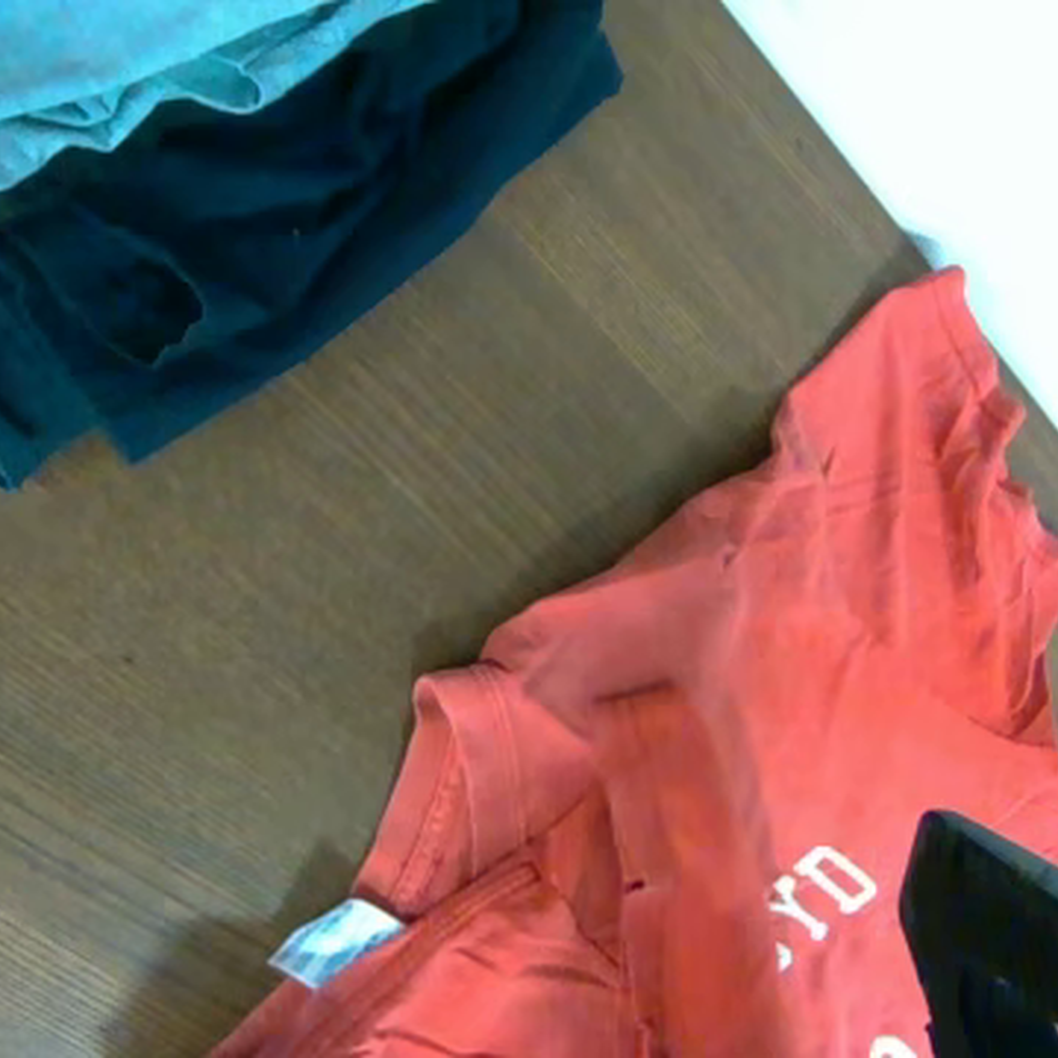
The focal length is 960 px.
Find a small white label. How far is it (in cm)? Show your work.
Position in the image: (351, 930)
Endpoints: (285, 974), (379, 909)
Size in pixels = √((379 - 285)² + (974 - 909)²) = 114 px
True size ≈ 3.7 cm
Depth = focal length × true size / size in pixels = 960 × 3.7 / 114 = 31.2 cm
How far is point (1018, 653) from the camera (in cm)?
44.5
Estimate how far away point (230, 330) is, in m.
0.26
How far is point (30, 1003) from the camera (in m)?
0.29
